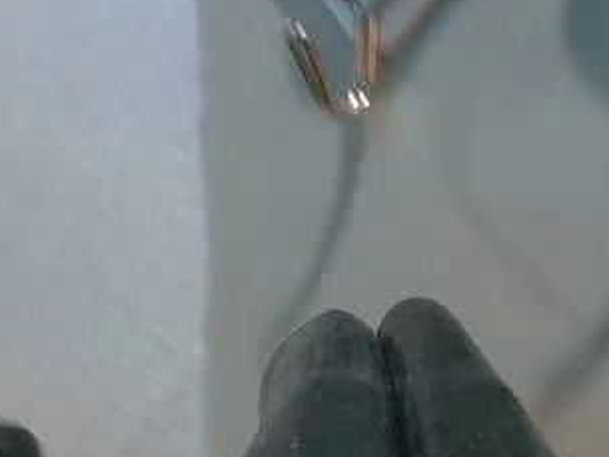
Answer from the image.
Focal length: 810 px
Of point (134, 438) and point (540, 102), which is a longer way from the camera?
[1] point (134, 438)
[2] point (540, 102)
Answer:
[1]
Of point (180, 204) and point (80, 204), which is a longer way from the camera?
[1] point (80, 204)
[2] point (180, 204)
Answer:
[1]
Of point (200, 438) and point (36, 24), which is a longer way from the camera?
[1] point (200, 438)
[2] point (36, 24)
Answer:
[2]
Say how far point (180, 204) is from point (200, 438).
[1] 25 mm
[2] 11 mm
[3] 5 mm
[4] 54 mm
Answer:
[4]
What's the camera's distance to point (34, 30)?
[1] 223 mm
[2] 315 mm
Answer:
[1]
Compute the norm of the vector from point (36, 24) to point (134, 438).
[1] 27 mm
[2] 112 mm
[3] 55 mm
[4] 13 mm
Answer:
[2]
